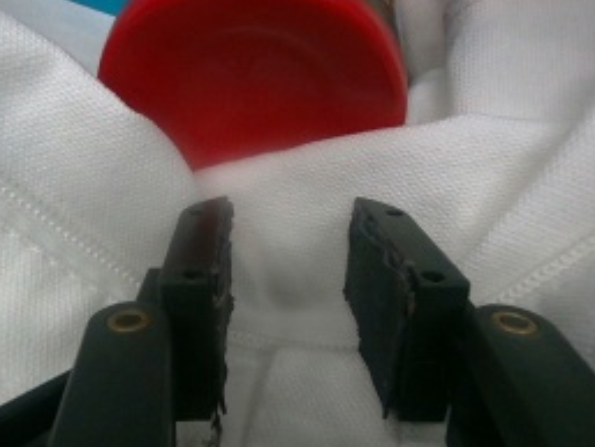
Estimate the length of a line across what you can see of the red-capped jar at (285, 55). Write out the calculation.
Actual span ≈ 5.9 cm
Opposite edges: (103, 55), (399, 55)
Span in pixels = 399 - 103 = 296 px
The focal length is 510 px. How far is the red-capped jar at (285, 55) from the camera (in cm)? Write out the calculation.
Depth = focal length * actual span / span in pixels = 510 * 5.9 / 296 = 10.2 cm
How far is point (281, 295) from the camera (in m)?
0.116
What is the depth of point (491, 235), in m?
0.096
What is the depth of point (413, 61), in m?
0.147
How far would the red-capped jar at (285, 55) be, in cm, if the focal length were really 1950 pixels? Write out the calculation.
Depth = focal length * actual span / span in pixels = 1950 * 5.9 / 296 = 38.9 cm
